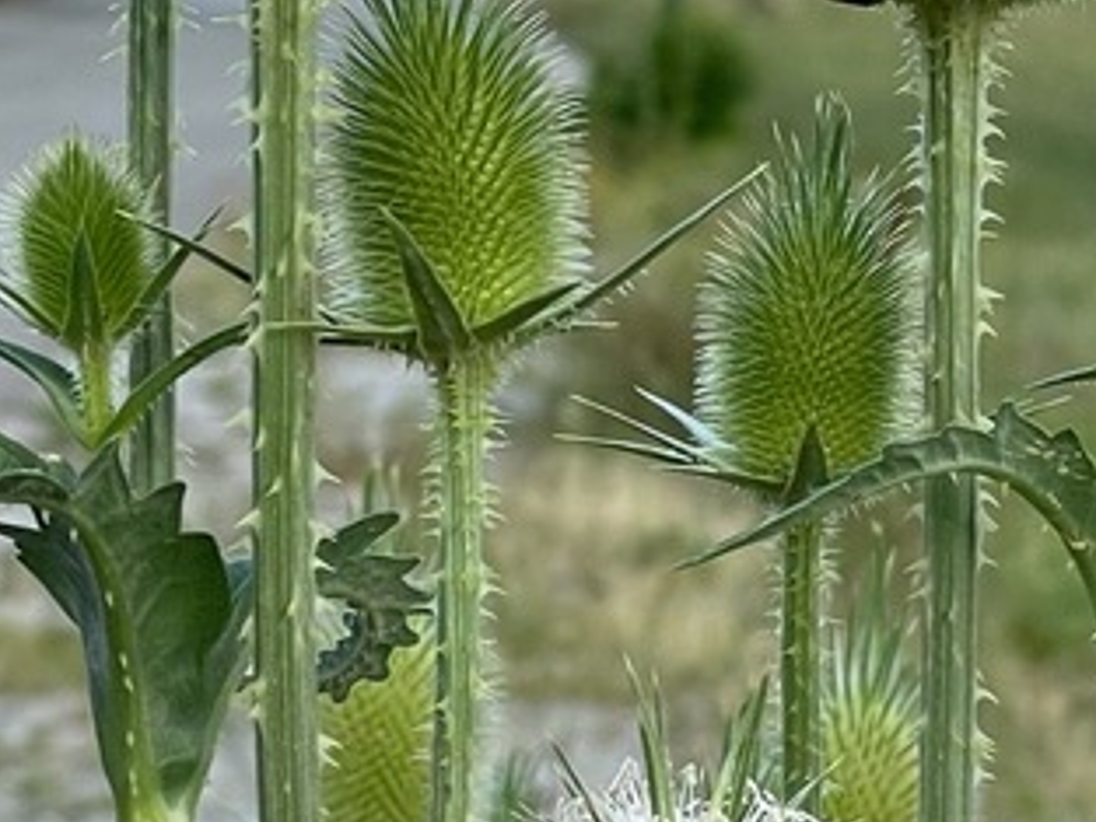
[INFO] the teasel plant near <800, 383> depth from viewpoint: 32.0 inches.
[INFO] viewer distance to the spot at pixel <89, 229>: 33.4 inches.
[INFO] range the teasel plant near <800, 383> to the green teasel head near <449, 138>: 3.1 inches.
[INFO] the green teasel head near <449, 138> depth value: 30.7 inches.
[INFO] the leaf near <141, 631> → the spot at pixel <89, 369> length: 2.1 inches.
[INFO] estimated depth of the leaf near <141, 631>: 32.0 inches.
